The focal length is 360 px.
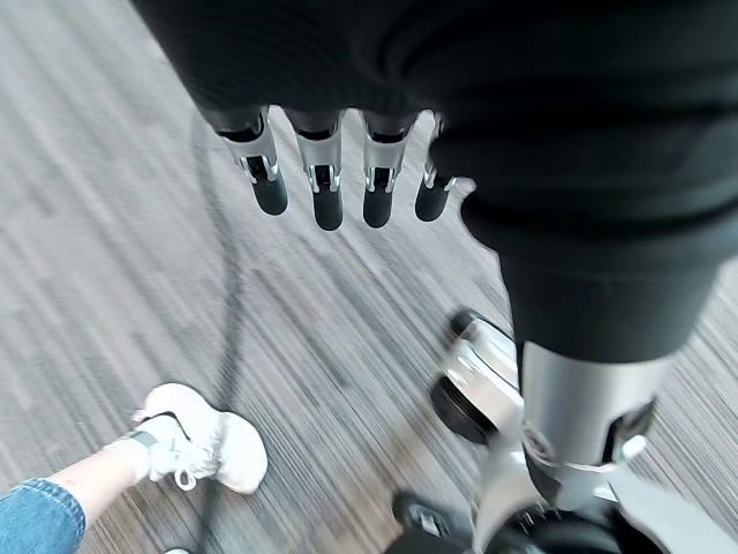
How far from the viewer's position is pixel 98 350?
0.707 m

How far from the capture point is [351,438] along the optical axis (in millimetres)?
659

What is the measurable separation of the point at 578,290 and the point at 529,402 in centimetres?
7.2

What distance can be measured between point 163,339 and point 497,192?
2.519 ft

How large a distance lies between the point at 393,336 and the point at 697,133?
0.619 metres

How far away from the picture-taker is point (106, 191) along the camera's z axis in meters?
0.734

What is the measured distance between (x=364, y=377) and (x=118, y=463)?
1.300 ft

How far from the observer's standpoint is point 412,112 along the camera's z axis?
8.8 cm

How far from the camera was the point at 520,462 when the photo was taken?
262 millimetres

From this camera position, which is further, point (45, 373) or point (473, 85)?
point (45, 373)

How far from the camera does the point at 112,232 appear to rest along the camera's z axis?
2.372 feet

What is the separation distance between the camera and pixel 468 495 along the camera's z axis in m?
0.634

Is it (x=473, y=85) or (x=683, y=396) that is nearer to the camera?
(x=473, y=85)

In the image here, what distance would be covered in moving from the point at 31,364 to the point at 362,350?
65.7 centimetres

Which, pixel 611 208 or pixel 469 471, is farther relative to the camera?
pixel 469 471

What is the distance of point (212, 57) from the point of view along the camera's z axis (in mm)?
74

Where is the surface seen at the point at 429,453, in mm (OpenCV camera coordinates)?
(94, 279, 646)

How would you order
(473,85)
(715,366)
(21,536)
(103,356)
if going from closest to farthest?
(473,85) < (21,536) < (715,366) < (103,356)

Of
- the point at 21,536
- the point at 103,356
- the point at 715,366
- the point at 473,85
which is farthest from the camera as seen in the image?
the point at 103,356

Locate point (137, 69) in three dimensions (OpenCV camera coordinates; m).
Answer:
(-0.491, -0.465, 0.750)

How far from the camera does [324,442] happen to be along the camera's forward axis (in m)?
0.663

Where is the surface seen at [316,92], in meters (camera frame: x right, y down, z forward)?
(-0.013, -0.045, 0.081)

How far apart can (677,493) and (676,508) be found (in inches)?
20.28
